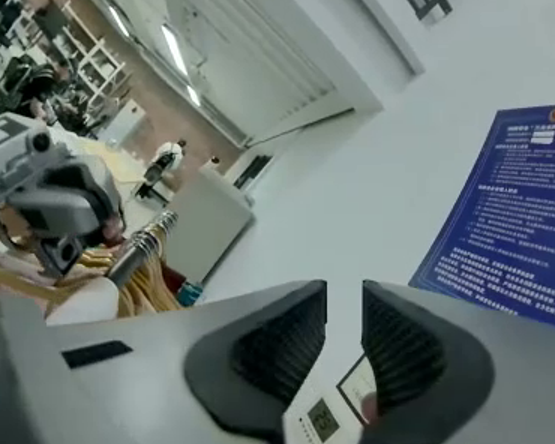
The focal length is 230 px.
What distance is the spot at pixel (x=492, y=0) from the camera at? I'd say 52.9 centimeters.
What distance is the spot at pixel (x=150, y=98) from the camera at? I'd say 566.1 centimeters.
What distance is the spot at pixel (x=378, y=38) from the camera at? I'd say 79.0 centimeters.
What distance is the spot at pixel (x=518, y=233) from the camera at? I'd say 22.2 centimeters.
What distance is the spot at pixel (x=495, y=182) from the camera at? I'd say 28.4 centimeters.
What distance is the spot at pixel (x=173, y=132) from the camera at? I'd say 613.3 centimeters.
